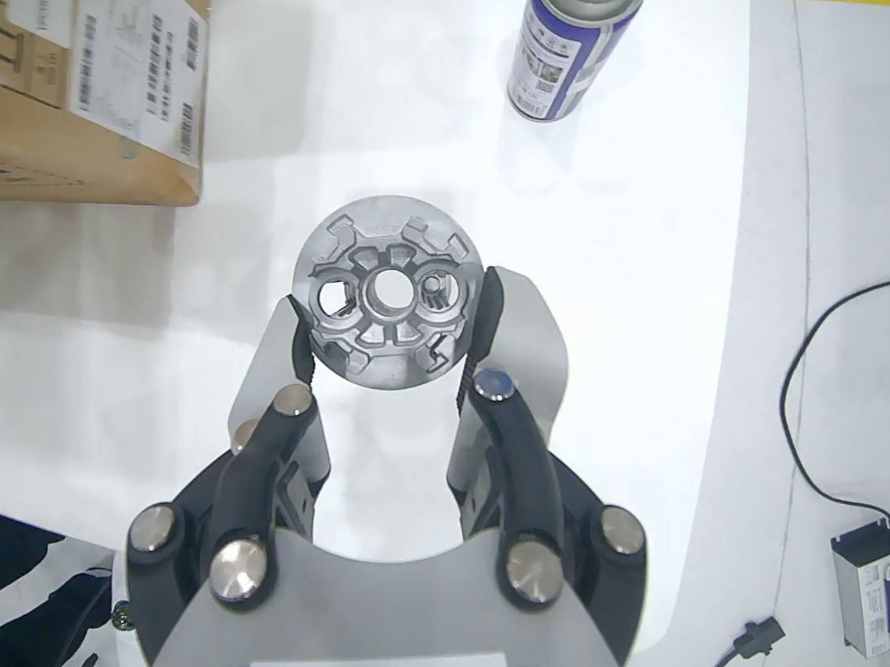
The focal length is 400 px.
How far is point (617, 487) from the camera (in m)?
0.24
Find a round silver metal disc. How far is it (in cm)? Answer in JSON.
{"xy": [389, 277], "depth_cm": 11.2}
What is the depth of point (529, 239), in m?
0.25
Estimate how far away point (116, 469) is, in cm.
29.9
